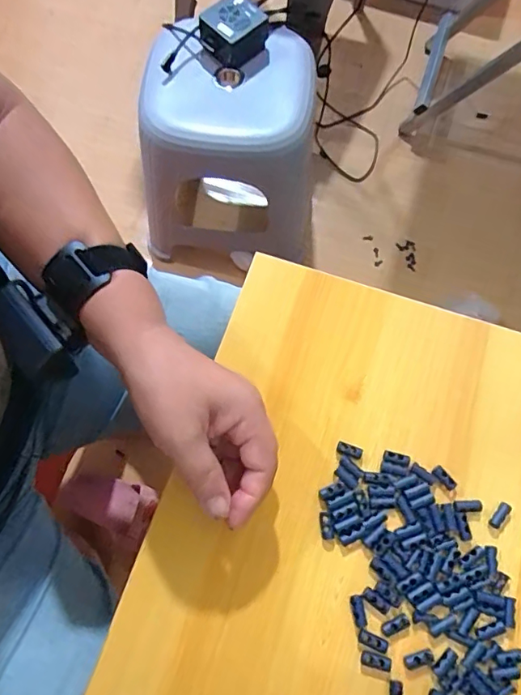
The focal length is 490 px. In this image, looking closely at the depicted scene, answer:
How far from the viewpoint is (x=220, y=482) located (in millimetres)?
284

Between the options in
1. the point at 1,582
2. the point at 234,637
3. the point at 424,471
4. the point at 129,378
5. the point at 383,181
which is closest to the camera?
the point at 129,378

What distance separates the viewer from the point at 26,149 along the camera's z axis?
315 millimetres

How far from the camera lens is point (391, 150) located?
105.7 cm

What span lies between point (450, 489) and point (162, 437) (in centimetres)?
20.3

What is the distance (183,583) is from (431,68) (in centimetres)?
121.5

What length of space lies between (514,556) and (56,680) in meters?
0.331

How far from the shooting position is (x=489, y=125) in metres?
1.090

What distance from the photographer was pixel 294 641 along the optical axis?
0.311m

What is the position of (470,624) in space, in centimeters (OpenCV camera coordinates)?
(13.3, 17.5, 31.3)

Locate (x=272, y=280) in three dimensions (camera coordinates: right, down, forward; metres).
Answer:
(0.009, -0.054, 0.399)

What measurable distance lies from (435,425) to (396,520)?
73 millimetres

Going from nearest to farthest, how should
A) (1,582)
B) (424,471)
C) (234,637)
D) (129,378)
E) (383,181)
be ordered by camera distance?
(129,378) → (234,637) → (424,471) → (1,582) → (383,181)

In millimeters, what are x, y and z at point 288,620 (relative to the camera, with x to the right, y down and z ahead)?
(18, 174, 316)

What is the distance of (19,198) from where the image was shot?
0.307m

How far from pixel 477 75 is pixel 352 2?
414 millimetres

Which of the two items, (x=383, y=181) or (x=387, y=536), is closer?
(x=387, y=536)

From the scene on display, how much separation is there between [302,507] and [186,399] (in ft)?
0.403

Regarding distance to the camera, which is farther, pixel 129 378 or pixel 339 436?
pixel 339 436

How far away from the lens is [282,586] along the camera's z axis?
0.323 metres

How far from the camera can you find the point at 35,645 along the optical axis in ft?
1.188

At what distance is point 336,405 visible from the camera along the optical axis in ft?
1.197

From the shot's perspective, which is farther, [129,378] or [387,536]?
[387,536]
